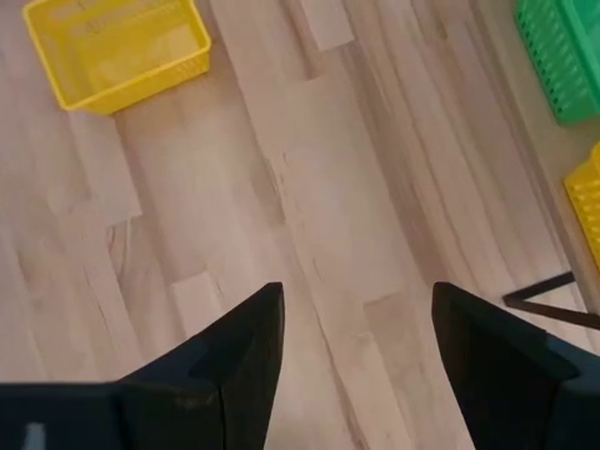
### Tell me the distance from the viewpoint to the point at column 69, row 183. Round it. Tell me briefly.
Its depth is about 44 cm.

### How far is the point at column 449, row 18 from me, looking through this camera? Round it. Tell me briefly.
Looks like 43 cm.

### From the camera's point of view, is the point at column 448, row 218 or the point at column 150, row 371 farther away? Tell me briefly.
Looks like the point at column 448, row 218.

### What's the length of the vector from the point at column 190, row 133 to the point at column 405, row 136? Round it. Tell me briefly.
Looks like 23 cm.

